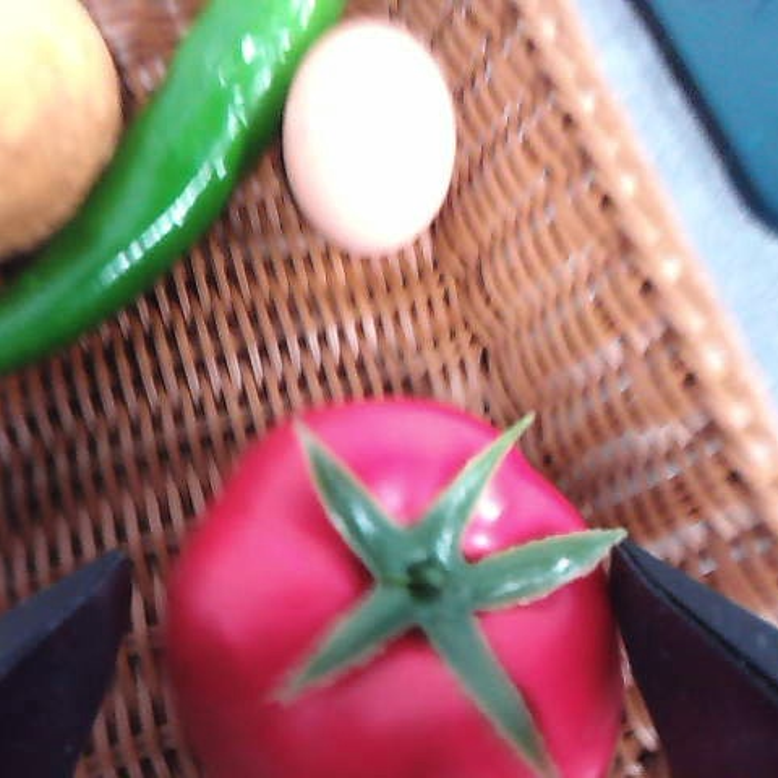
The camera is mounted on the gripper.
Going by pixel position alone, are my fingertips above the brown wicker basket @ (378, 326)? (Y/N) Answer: N
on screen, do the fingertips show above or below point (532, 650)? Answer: above
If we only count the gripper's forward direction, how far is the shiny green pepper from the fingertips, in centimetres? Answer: 8.0
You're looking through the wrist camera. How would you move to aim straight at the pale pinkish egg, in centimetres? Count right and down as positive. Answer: (-0.1, -6.7)
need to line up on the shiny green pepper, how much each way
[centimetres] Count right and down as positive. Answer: (-6.3, -4.9)
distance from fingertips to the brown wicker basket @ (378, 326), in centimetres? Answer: 9.3
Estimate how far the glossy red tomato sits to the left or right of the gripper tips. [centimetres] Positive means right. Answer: 0.2
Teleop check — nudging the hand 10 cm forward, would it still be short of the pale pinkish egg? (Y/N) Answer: N
